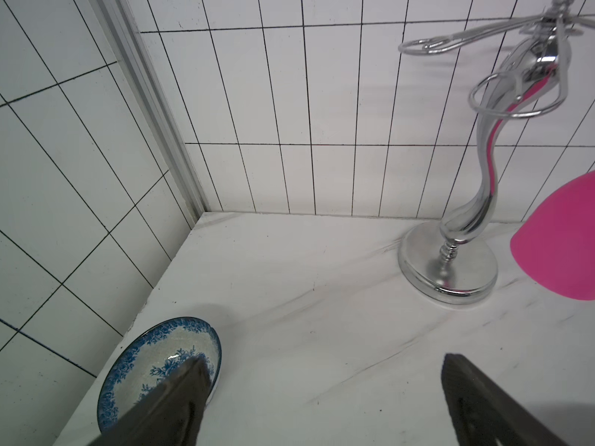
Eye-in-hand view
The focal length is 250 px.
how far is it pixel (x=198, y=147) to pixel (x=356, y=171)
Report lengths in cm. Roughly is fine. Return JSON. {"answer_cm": 29}
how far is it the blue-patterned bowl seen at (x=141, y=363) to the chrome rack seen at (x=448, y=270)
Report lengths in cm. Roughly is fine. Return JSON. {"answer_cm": 43}
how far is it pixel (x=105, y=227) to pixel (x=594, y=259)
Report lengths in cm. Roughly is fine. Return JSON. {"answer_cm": 54}
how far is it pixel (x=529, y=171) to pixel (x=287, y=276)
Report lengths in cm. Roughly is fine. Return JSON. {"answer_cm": 43}
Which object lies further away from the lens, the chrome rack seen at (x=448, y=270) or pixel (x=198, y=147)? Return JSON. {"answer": "pixel (x=198, y=147)"}
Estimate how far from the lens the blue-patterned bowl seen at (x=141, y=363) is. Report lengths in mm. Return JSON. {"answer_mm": 325}
